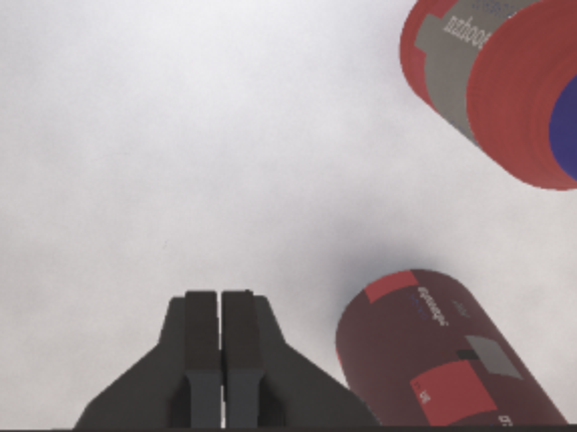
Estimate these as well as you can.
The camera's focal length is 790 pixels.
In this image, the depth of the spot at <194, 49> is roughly 0.243 m.
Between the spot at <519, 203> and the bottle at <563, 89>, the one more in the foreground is the bottle at <563, 89>.
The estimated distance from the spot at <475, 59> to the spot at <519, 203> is 0.098 m.
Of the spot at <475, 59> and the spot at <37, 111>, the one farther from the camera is the spot at <37, 111>.
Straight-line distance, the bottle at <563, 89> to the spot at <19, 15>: 0.155 m.
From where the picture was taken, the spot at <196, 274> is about 0.274 m away.
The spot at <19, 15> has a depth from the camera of 0.231 m.
